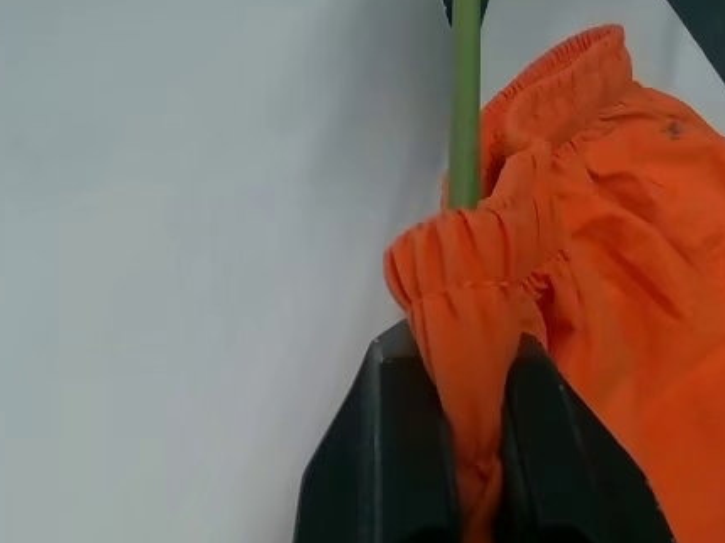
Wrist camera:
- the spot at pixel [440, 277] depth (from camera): 73 millimetres.
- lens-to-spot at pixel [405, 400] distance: 67 millimetres.
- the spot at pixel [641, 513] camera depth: 60 millimetres.
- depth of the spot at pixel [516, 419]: 66 millimetres.
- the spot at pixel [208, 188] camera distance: 314 millimetres.
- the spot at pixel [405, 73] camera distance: 328 millimetres.
